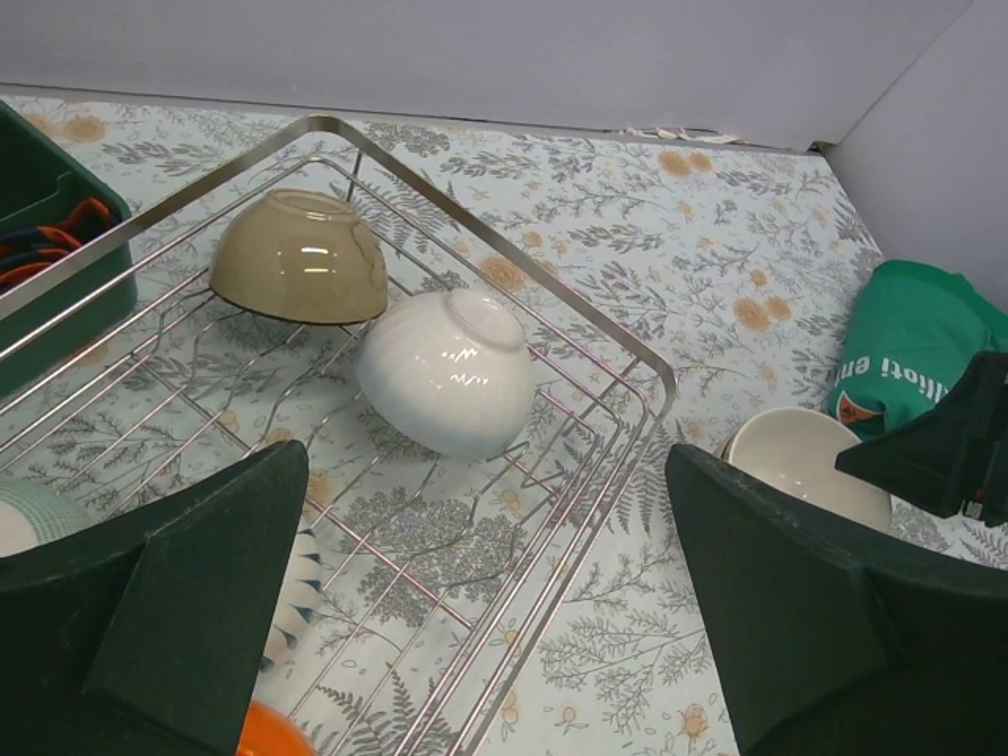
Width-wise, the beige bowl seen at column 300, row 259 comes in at 9.7 cm.
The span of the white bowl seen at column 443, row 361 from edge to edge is 10.7 cm.
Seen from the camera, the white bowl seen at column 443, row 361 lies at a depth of 34.8 cm.
